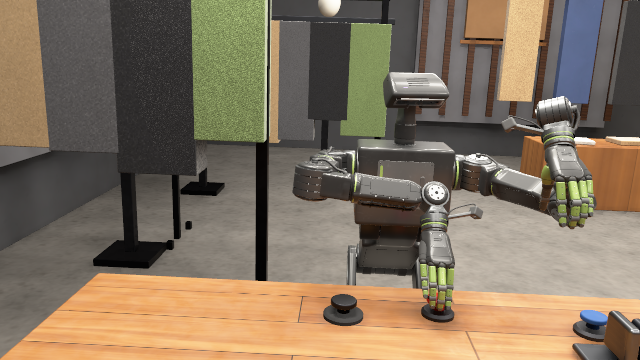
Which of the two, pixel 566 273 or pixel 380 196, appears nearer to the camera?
pixel 380 196

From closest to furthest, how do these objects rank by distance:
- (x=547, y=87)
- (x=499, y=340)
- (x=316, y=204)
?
(x=499, y=340) → (x=316, y=204) → (x=547, y=87)

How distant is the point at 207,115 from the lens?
1.809 m

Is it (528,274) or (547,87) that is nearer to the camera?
(528,274)

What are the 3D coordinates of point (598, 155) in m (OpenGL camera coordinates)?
(2.627, 0.231, -4.839)

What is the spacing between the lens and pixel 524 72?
566.1 centimetres

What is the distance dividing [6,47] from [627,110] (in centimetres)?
806.9

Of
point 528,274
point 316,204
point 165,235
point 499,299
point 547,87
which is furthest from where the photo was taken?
point 547,87

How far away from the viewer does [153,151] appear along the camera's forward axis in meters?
1.848

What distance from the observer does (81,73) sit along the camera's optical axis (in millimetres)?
1795

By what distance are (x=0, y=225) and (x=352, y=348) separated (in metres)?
3.275

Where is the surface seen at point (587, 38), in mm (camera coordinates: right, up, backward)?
(2895, 1532, -5552)

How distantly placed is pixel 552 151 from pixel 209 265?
2.657m

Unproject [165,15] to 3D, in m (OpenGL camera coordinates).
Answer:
(-0.524, 0.557, -1.738)

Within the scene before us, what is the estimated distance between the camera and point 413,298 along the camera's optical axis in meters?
1.275

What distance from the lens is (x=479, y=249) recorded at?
380.3 cm

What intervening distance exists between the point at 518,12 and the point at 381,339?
17.464 feet

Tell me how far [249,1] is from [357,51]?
175.4cm

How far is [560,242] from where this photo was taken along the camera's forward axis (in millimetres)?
4015

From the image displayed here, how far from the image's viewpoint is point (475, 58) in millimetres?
7343

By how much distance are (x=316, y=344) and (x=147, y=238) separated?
302.5cm

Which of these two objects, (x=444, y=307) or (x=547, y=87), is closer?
(x=444, y=307)

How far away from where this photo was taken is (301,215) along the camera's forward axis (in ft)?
14.710
